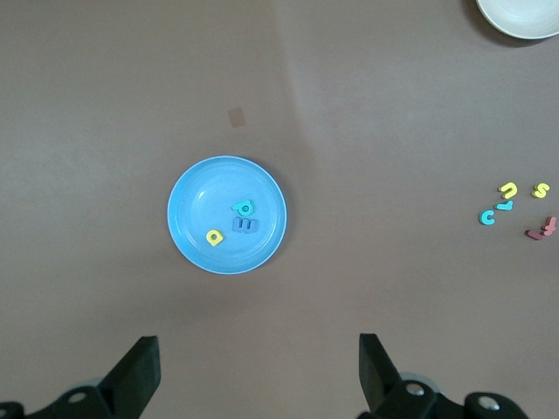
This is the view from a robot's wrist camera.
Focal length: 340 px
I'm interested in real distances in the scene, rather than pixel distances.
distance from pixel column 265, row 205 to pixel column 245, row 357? approx. 28.2 cm
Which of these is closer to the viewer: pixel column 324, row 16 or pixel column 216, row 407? pixel column 324, row 16
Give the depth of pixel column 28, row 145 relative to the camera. approx. 57.0 cm
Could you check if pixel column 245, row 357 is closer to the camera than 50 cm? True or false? false
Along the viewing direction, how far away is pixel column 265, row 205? approx. 57.4 cm
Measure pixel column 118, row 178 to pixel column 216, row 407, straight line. approx. 45.3 cm
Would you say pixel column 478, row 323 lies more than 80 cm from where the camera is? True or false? false
